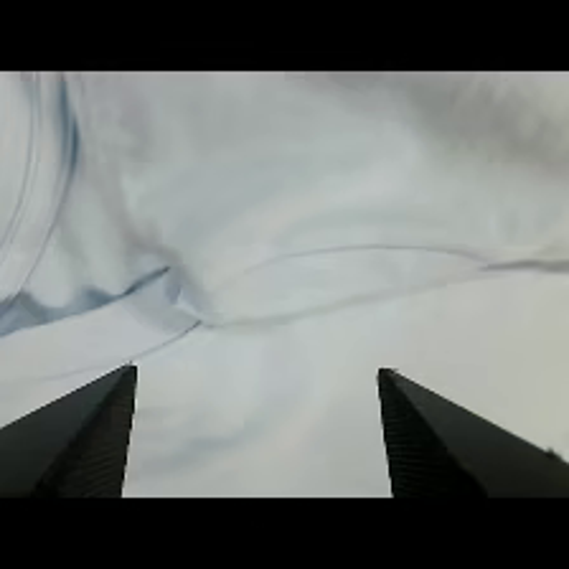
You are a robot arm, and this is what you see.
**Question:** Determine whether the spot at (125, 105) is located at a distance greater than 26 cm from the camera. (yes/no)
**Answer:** no

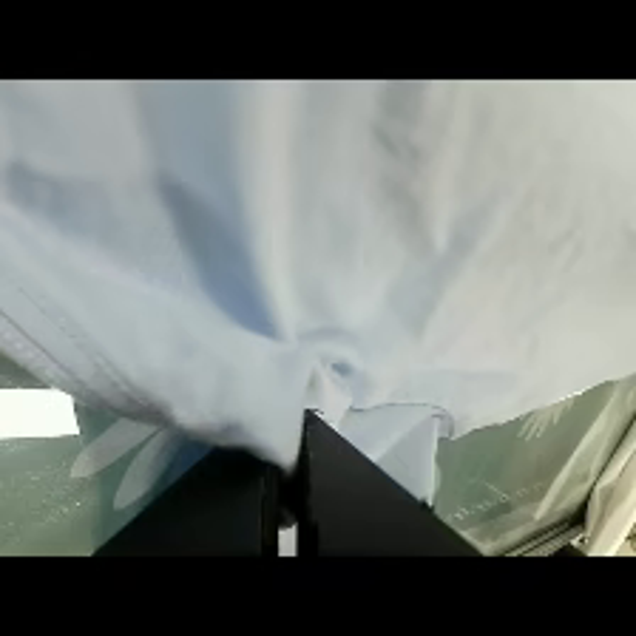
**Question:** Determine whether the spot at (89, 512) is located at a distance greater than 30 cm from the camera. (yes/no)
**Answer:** no

